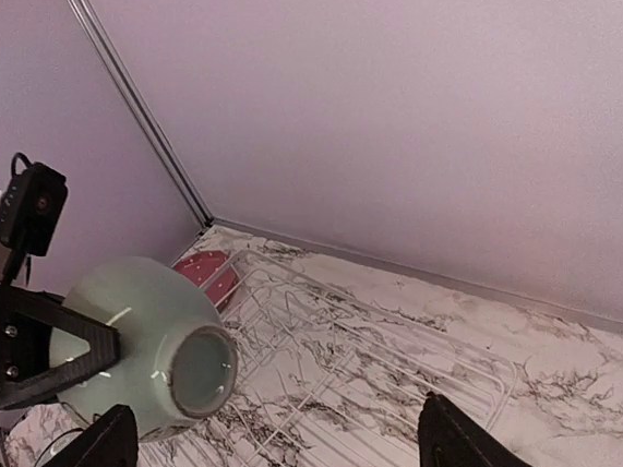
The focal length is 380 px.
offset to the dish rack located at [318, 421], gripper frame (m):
right by 0.057, down by 0.297 and forward by 0.214
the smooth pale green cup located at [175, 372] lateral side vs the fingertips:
left
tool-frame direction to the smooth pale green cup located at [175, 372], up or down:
down
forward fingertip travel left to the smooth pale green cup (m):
0.066
